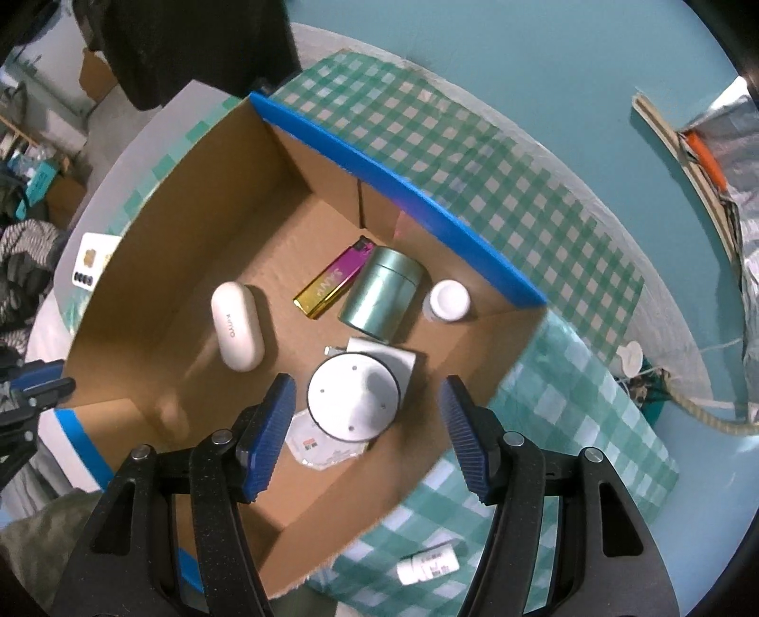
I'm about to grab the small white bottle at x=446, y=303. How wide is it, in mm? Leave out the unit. 32
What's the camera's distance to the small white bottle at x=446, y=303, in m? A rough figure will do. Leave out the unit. 0.19
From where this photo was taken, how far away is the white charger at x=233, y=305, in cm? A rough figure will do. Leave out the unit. 21
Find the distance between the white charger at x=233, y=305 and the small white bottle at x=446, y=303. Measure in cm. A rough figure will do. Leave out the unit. 16
